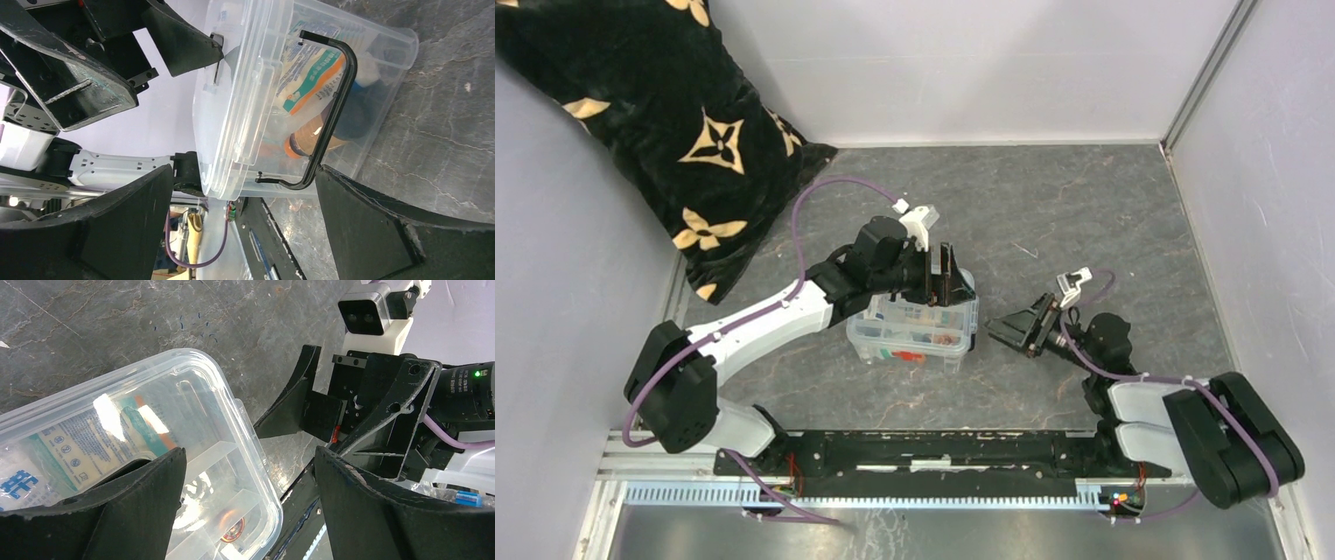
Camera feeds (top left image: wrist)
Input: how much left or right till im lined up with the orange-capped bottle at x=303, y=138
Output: Right 5.1 cm
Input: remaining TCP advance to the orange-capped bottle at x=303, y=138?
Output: Around 5.6 cm
